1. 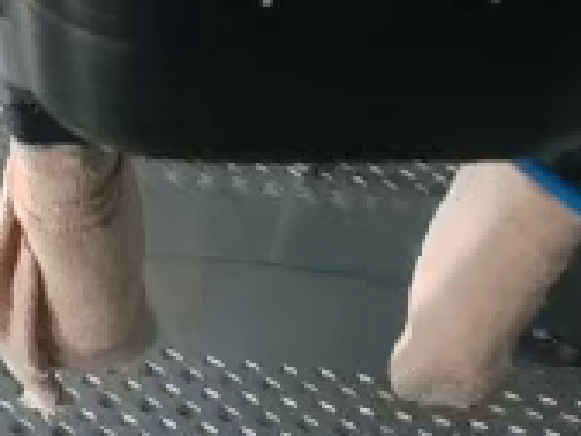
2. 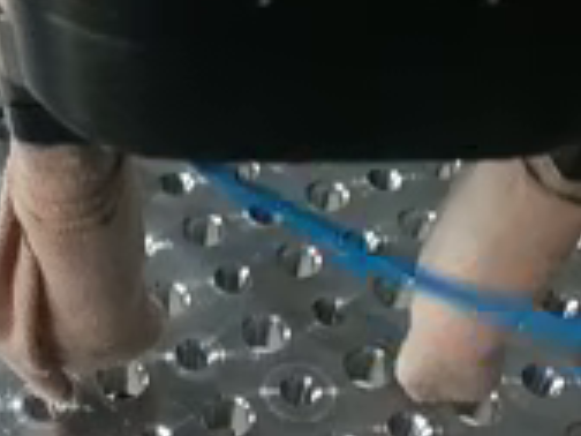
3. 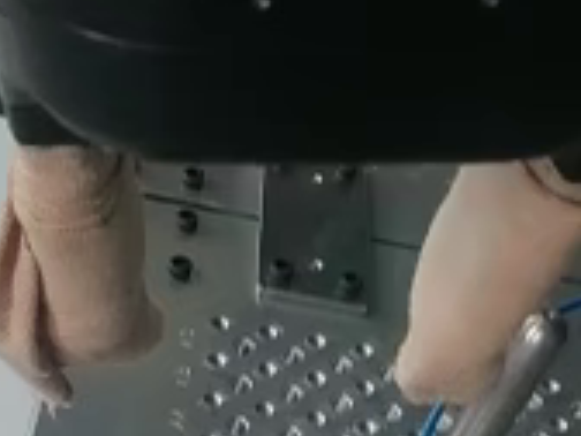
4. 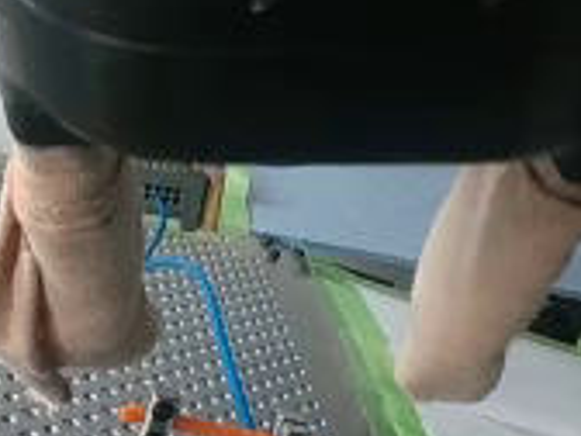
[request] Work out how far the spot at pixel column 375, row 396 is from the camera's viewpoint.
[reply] around 67.9 cm
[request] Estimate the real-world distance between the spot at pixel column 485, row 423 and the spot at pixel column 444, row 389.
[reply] around 58.6 cm
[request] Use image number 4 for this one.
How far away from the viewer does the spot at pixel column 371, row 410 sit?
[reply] around 65.9 cm
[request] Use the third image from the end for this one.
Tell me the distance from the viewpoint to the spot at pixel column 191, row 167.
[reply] around 22.3 cm
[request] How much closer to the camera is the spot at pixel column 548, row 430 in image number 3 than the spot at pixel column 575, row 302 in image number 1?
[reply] 18.6 cm
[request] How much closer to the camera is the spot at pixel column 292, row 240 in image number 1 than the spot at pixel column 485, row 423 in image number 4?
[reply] 11.8 cm
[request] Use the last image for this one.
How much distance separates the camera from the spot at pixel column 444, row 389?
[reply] around 15.7 cm
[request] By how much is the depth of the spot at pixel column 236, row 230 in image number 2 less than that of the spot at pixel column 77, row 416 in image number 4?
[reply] 30.0 cm
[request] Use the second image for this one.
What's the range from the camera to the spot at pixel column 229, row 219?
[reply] around 21.4 cm
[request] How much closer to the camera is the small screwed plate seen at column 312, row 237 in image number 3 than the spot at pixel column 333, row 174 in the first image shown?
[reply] 17.0 cm
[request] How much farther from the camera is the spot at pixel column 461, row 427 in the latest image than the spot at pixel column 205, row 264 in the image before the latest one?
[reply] 25.0 cm
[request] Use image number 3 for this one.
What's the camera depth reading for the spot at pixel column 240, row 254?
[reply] around 45.7 cm
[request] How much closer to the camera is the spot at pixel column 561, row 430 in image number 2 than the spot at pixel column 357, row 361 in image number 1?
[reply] 37.2 cm
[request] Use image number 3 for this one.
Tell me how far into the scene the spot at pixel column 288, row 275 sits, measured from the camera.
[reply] around 44.5 cm
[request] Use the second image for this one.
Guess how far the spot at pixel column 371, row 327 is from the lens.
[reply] around 19.9 cm
